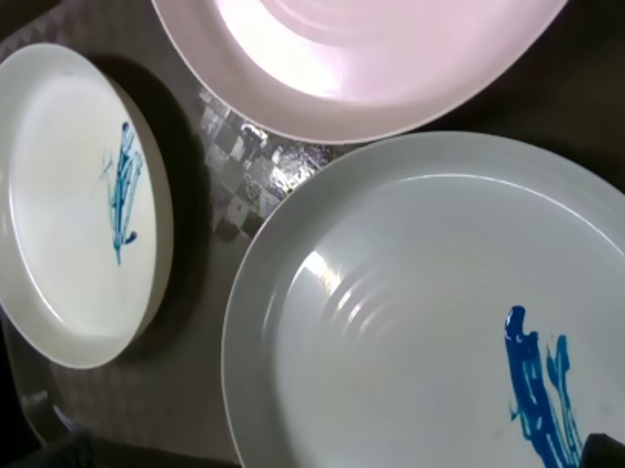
> With the plate at x=472, y=319 as the fixed target, is the scribble at x=556, y=444 moved down or up in the image?
Up
> Given the tray at x=605, y=97, is the scribble at x=556, y=444 down or up from it in the picture?
Down
> The plate at x=472, y=319 is fixed in place; which horizontal direction should the tray at x=605, y=97 be shifted to reach it?
Left
> State whether the scribble at x=556, y=444 appears to the left or right of the gripper in the photo.
Right
